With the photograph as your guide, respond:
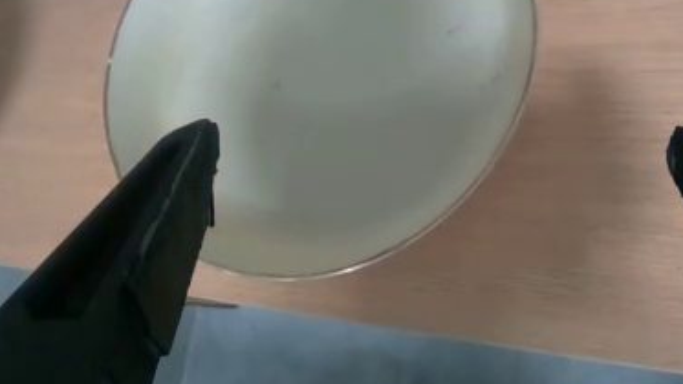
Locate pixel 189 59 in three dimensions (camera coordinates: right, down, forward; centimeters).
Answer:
(-5.4, -4.8, 22.1)

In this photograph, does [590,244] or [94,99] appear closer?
[590,244]

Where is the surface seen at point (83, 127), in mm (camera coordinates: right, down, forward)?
(-96, -25, 236)

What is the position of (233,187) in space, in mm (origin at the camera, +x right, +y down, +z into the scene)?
(-36, -2, 208)

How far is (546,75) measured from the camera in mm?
181

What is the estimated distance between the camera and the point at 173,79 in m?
0.220

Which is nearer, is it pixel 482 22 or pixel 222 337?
pixel 482 22

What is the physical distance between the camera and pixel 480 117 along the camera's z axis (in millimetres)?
184

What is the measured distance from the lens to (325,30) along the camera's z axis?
0.212 meters

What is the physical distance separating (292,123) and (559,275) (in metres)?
0.101

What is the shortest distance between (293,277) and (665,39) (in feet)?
0.441

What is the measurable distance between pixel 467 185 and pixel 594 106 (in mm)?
45

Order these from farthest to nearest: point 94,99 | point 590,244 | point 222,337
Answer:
1. point 222,337
2. point 94,99
3. point 590,244

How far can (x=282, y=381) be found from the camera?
3.253 feet

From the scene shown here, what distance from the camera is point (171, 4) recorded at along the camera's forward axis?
0.218 metres

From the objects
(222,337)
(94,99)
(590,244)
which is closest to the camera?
(590,244)

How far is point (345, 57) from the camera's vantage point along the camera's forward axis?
206mm

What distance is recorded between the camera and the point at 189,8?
220 millimetres

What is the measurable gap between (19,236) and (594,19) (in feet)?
0.702

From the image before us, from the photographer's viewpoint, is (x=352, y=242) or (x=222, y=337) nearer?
(x=352, y=242)

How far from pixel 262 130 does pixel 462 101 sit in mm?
70

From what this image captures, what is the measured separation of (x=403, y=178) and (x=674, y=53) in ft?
0.299

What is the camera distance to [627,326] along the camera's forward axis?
6.08 inches
